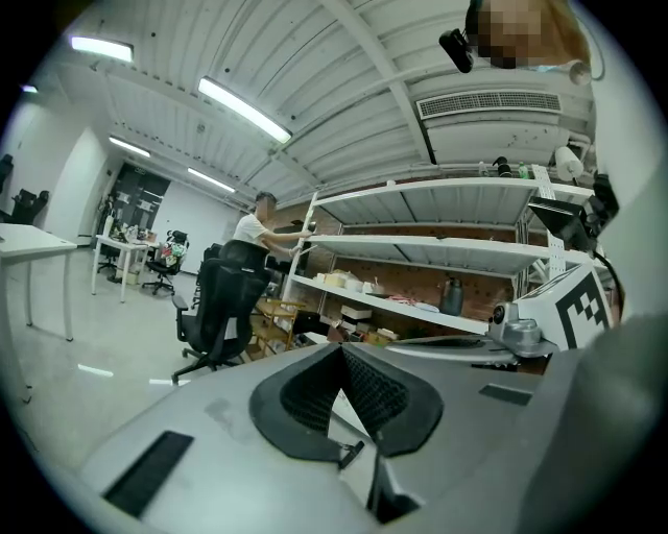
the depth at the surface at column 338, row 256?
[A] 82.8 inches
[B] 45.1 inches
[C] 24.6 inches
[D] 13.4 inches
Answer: A
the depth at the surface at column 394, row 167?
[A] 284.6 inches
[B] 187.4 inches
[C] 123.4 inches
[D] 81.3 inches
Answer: D
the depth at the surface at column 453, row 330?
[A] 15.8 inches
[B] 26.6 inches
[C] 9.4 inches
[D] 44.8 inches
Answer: D
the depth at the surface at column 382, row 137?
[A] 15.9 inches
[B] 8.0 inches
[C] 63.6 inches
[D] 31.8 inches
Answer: C
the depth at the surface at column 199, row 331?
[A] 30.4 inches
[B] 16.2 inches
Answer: A
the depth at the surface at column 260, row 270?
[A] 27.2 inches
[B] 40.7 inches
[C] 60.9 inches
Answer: B
